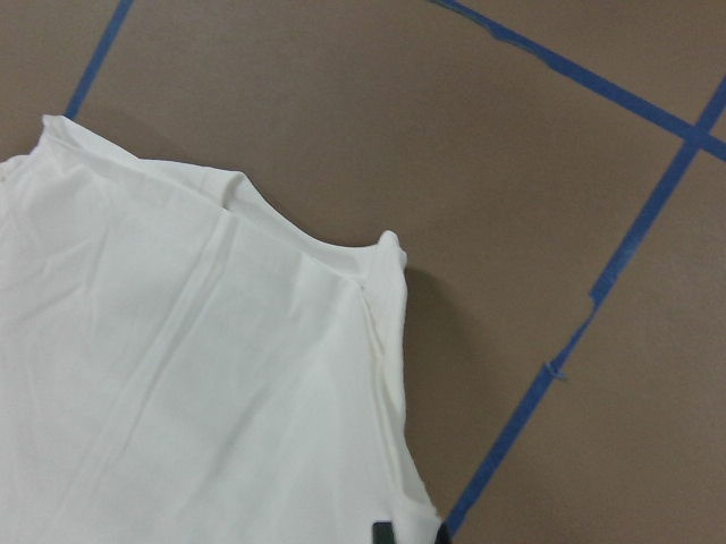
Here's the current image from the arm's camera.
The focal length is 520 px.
[INFO] measured depth of the spot at <163, 306>: 38.4 centimetres.
[INFO] distance camera to the spot at <657, 287>: 32.9 centimetres.
[INFO] the spot at <695, 423> depth estimate: 32.4 centimetres.
[INFO] est. distance the spot at <678, 406> to the spot at <695, 423>: 1.4 centimetres.
[INFO] the spot at <60, 48> range from camera: 40.1 centimetres.
[INFO] the spot at <471, 271> camera depth: 34.9 centimetres.
